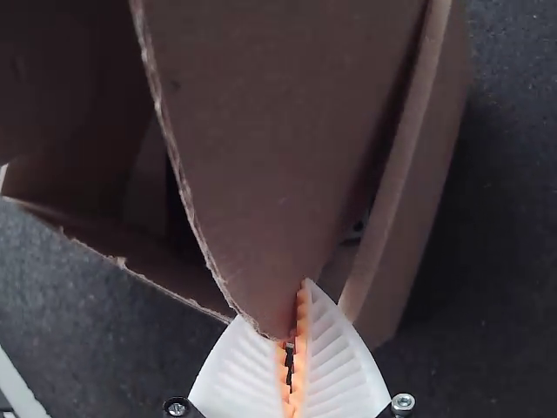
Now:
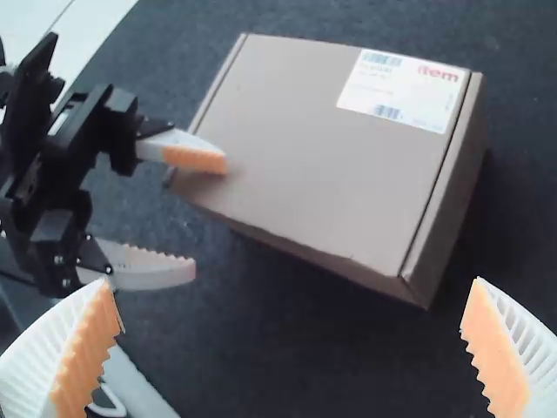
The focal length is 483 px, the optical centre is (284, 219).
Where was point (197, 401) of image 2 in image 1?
out of view
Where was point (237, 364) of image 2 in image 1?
[136, 404]
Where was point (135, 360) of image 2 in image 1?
[31, 390]
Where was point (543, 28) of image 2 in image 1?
out of view
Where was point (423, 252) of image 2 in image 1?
[378, 272]
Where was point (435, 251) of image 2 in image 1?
[402, 256]
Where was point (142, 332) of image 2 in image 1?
[33, 355]
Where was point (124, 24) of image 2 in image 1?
out of view
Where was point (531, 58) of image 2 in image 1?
out of view
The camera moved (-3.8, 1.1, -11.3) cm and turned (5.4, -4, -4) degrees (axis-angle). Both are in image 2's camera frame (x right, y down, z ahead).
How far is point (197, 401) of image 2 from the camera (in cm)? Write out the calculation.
Same point in image 1: out of view, so can't triangulate
Depth by eye ≈ 34.7 cm
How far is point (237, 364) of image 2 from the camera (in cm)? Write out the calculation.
Same point in image 1: (136, 404)
Lens distortion: too large to triangulate
Depth by eye ≈ 34.6 cm
